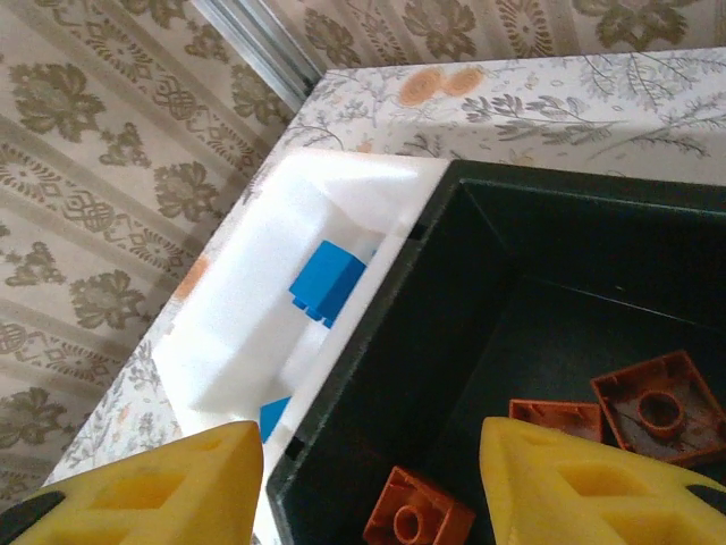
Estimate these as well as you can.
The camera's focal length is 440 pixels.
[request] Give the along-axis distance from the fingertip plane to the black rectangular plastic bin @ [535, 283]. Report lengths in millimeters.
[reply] About 120 mm.
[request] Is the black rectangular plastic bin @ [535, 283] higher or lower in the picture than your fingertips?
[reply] In the picture, the black rectangular plastic bin @ [535, 283] appears higher than the fingertips.
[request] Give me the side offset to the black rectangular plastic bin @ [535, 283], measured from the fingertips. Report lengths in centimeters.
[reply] 8.1 cm right, approximately.
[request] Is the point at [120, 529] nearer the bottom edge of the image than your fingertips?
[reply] Yes.
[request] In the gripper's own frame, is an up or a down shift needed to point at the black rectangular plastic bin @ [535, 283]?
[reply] It's down in the gripper's frame.
